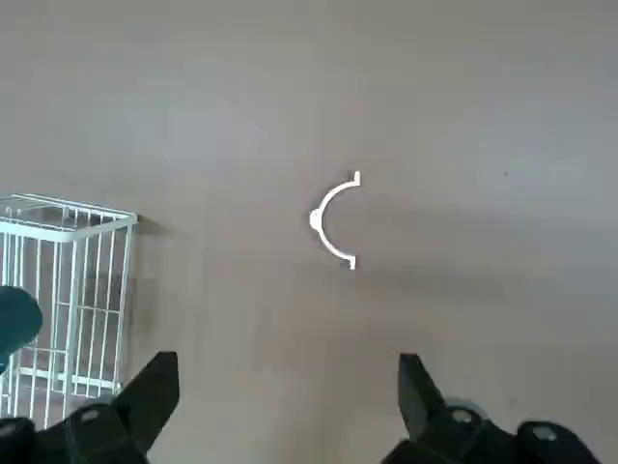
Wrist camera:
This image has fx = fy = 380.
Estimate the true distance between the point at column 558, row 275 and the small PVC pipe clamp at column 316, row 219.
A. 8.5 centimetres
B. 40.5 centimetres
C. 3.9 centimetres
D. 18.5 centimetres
B
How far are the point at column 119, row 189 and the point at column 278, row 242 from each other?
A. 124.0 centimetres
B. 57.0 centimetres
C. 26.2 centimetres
C
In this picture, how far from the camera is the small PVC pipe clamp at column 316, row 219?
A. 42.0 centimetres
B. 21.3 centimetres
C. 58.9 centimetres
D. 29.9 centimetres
C
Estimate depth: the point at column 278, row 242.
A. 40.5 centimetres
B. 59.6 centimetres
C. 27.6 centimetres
B
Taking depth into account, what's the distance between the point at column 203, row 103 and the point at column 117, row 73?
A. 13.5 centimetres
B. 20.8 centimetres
A
